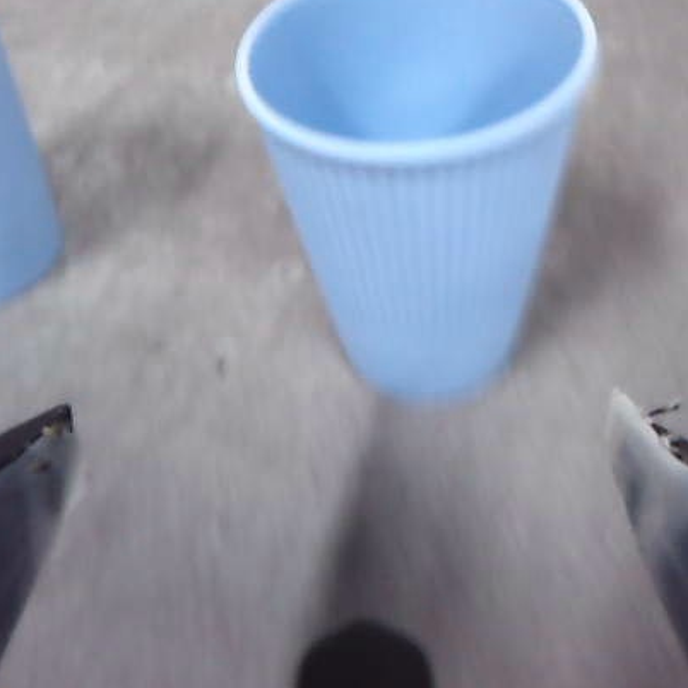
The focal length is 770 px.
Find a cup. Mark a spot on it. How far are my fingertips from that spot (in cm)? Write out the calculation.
Where the fingertips would meet: at (351, 428), depth: about 13.4 cm
Cup: at (413, 81), depth: about 22.4 cm
Forward = object depth - fingertip depth = 22.4 - 13.4 = 9.0 cm
Right of the fingertips: about 1.8 cm
Down from the fingertips: about -8.4 cm
Total distance = sqrt(forward^2 + right^2 + down^2) = sqrt(9.0^2 + 1.8^2 + (-8.4)^2) = 12.4 cm
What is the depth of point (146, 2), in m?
0.426
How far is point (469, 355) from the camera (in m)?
0.220
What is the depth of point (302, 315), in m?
0.267
